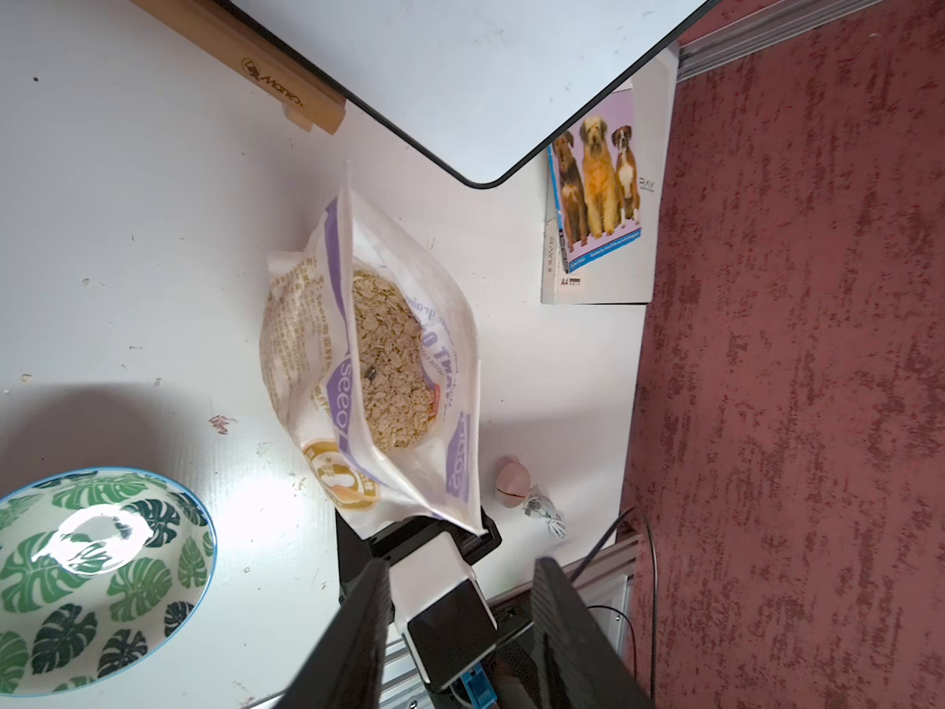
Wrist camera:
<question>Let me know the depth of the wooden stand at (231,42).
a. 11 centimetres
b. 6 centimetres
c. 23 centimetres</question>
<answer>c</answer>
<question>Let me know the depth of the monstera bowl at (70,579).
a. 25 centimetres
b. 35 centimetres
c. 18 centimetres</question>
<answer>a</answer>
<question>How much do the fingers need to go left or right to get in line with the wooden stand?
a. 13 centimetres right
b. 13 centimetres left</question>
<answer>b</answer>
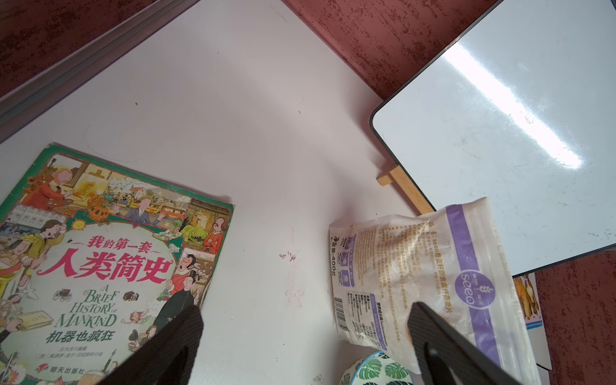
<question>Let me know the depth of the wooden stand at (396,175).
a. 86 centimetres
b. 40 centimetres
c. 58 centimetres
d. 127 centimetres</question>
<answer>b</answer>
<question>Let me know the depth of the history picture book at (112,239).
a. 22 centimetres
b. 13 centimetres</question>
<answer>a</answer>
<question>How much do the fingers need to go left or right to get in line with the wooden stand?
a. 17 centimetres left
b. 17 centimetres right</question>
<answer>b</answer>
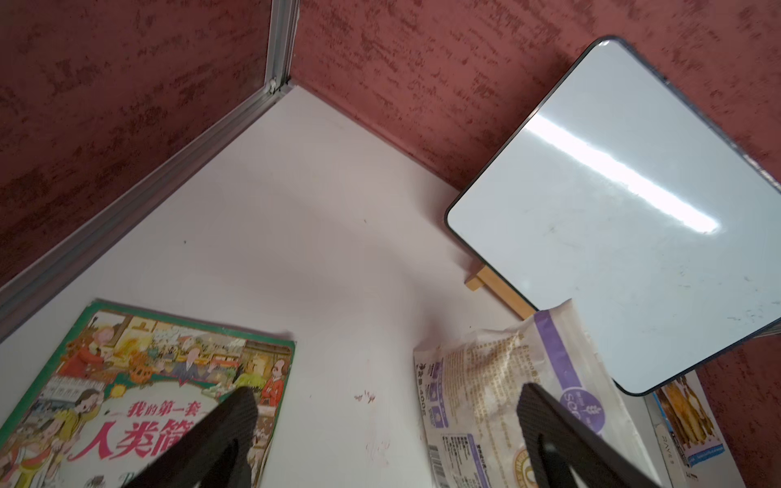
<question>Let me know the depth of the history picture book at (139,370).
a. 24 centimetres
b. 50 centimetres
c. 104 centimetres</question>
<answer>a</answer>
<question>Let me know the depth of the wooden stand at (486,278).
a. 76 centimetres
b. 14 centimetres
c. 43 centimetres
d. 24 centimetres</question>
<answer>c</answer>
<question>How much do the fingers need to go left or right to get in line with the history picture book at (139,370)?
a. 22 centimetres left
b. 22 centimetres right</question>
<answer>a</answer>
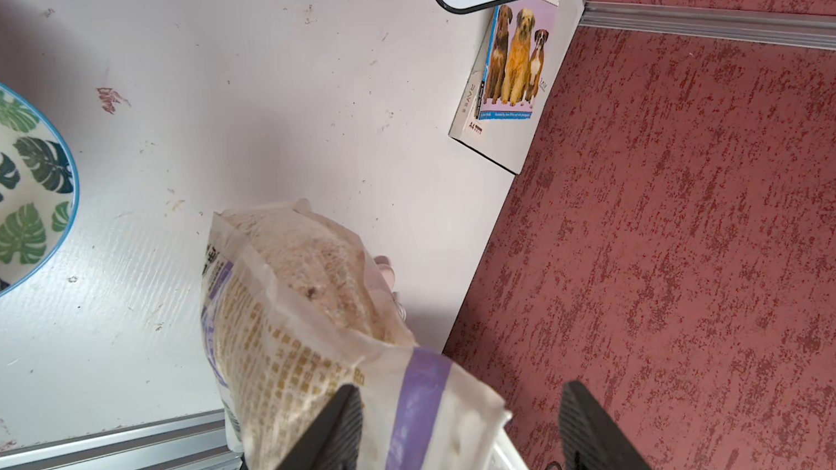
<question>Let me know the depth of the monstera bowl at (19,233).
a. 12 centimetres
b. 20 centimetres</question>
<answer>b</answer>
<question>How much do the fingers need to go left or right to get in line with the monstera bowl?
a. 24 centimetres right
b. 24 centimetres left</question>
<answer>b</answer>
